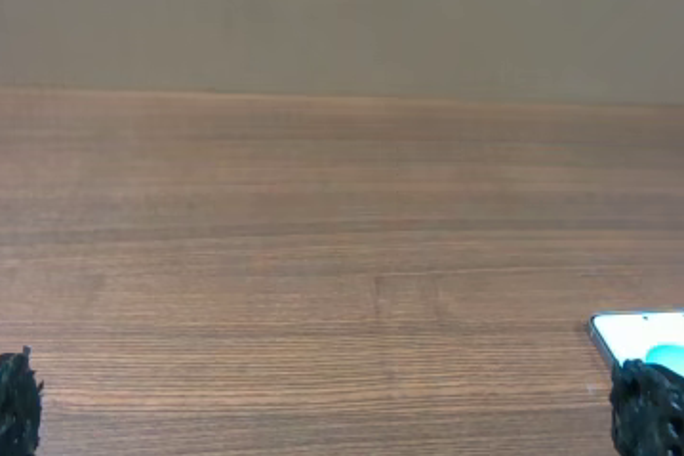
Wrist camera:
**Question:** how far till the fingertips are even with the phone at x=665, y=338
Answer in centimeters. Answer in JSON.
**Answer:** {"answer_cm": 19.8}

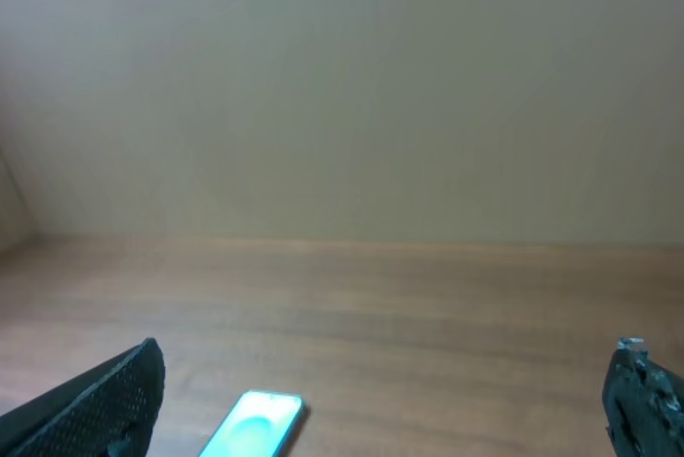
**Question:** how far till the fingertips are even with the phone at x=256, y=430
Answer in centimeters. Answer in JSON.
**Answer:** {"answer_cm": 21.1}

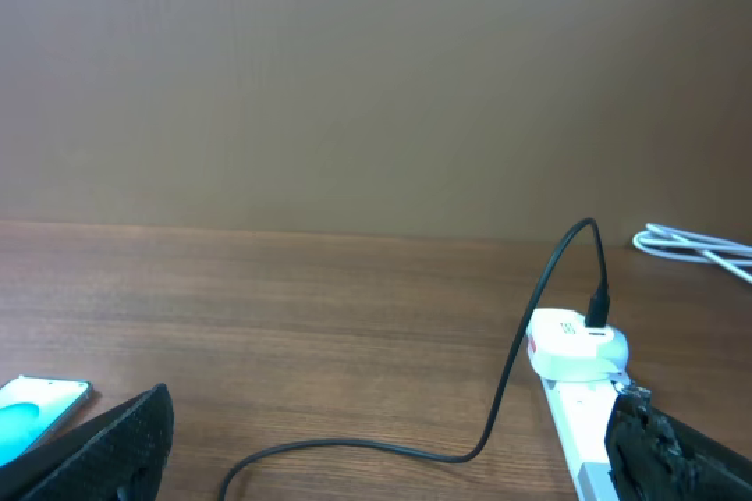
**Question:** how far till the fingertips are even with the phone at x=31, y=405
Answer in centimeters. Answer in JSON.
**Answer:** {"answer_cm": 17.6}

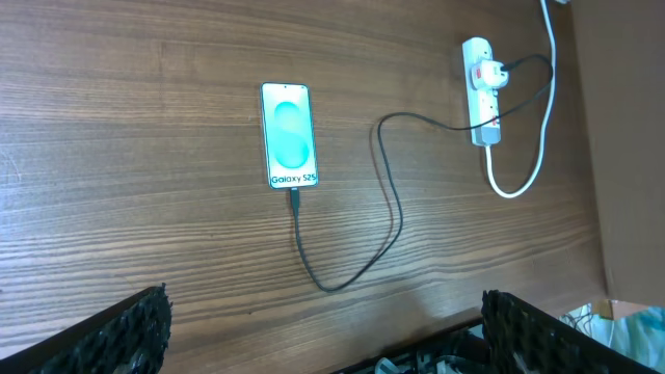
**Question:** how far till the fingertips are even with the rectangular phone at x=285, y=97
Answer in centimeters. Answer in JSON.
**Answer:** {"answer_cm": 40.4}

